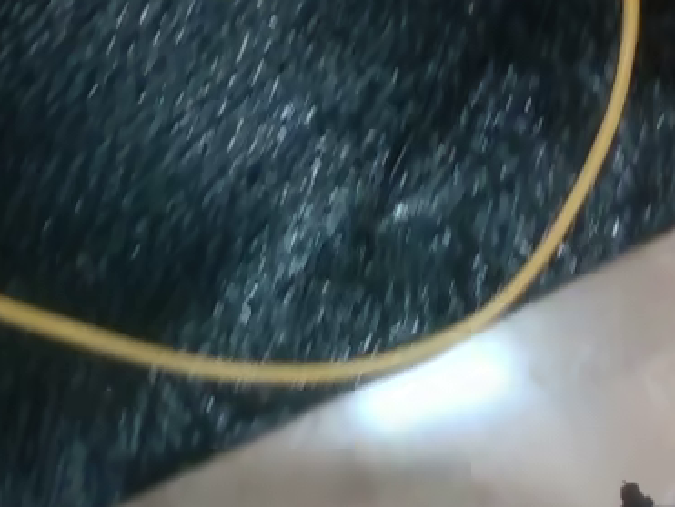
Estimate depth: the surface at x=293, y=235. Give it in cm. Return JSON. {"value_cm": 44.1}
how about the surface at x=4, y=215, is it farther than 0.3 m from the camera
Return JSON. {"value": true}
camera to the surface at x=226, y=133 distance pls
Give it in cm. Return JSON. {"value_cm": 44.5}
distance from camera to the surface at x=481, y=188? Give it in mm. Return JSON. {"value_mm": 444}
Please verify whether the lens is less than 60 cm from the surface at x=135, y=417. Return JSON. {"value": true}
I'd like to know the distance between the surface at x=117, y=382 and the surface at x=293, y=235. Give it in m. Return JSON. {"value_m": 0.091}
